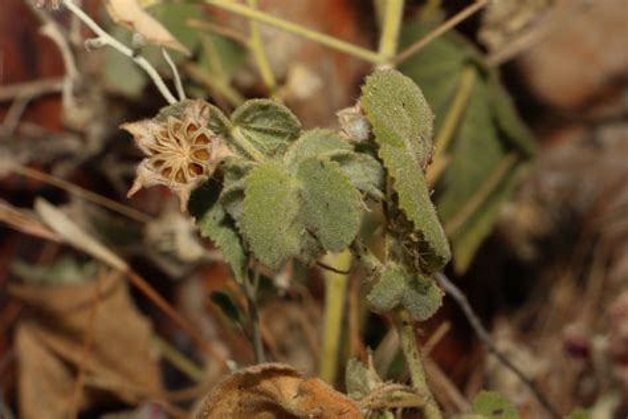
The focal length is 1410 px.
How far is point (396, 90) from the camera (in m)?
0.159
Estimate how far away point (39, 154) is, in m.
0.257
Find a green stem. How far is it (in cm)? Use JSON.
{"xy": [334, 314], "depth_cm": 20.7}
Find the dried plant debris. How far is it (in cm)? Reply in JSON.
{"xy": [176, 149], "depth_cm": 15.6}
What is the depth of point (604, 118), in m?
0.325
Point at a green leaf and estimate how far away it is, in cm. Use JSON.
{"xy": [469, 138], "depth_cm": 25.6}
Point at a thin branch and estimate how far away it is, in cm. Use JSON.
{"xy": [81, 192], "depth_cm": 24.2}
